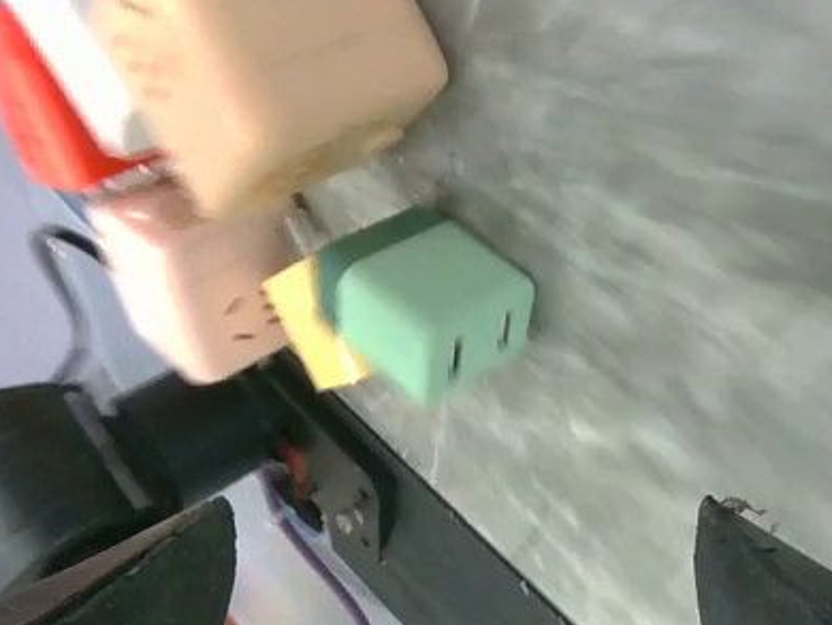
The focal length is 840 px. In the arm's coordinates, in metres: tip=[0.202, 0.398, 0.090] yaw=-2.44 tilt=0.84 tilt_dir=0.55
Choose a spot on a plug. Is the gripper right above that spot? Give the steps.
Plug: pixel (190, 274)
Where the gripper would land: (713, 350)
Offset right in the picture: about -0.164 m
Offset up in the picture: about -0.039 m (as if seen from straight overhead; perspective puts the point's pixel above the landing spot)
Picture right, in the arm's axes = (cos(yaw), sin(yaw)) = (cos(-2.44), sin(-2.44)) = (-0.764, -0.645)
Picture up, in the arm's axes = (-sin(yaw), cos(yaw)) = (0.645, -0.764)
Move = offset right * picture right + offset up * picture up = -0.164 * (-0.764, -0.645) + (-0.039) * (0.645, -0.764) = (0.100, 0.136) m
New position = tip + move = (0.202, 0.398) + (0.100, 0.136) = (0.302, 0.534) m
Distance to move = sqrt(0.100^2 + 0.136^2) = 0.169 m
Lined up (within 0.02 m)? 0.169 >= 0.02, so no
